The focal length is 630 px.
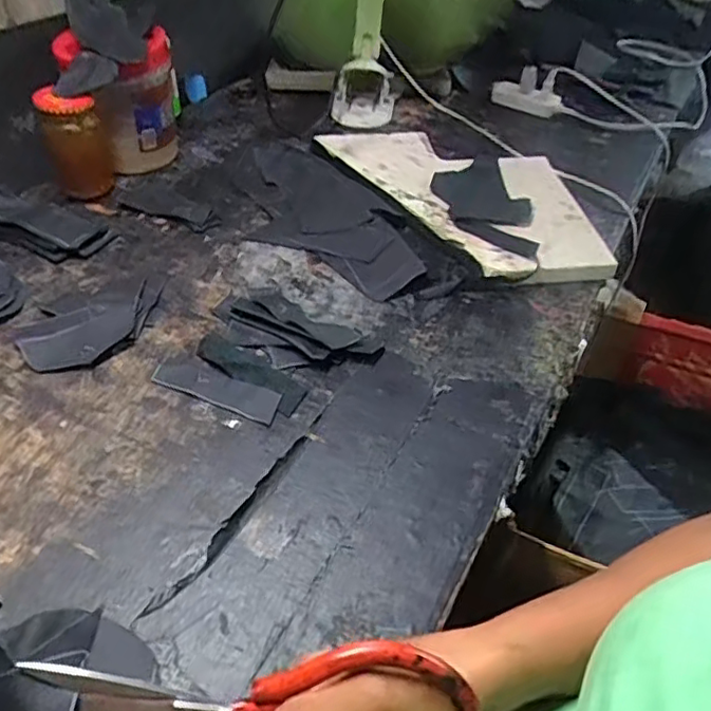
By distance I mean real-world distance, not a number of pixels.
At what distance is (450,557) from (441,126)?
2.074ft

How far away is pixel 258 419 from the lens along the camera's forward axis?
49.0cm

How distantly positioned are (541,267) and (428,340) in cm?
14.8

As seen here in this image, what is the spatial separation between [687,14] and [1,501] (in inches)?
47.37

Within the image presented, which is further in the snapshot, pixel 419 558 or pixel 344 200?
pixel 344 200

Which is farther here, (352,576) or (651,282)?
(651,282)

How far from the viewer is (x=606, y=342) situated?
30.12 inches

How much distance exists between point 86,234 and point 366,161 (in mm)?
326

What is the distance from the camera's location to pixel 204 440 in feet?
1.564

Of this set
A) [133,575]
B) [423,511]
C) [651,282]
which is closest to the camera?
[133,575]

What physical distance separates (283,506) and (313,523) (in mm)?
24

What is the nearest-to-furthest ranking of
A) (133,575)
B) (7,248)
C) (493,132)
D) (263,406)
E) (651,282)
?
(133,575) < (263,406) < (7,248) < (493,132) < (651,282)

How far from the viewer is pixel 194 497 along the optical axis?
44.0 centimetres

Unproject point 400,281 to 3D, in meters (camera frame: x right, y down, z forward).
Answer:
(0.044, -0.072, 0.617)

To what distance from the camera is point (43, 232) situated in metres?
0.630

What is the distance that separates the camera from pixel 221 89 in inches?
36.56

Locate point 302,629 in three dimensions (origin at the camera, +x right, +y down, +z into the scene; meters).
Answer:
(-0.032, 0.163, 0.377)

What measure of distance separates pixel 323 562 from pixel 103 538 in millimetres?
146

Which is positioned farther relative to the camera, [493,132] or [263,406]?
[493,132]

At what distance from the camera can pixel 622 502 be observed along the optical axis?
0.673m

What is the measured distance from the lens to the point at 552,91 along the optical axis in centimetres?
91.5

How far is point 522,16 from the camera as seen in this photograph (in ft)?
3.354

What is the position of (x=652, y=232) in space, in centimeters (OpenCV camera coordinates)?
(52.4, -21.6, 111.9)
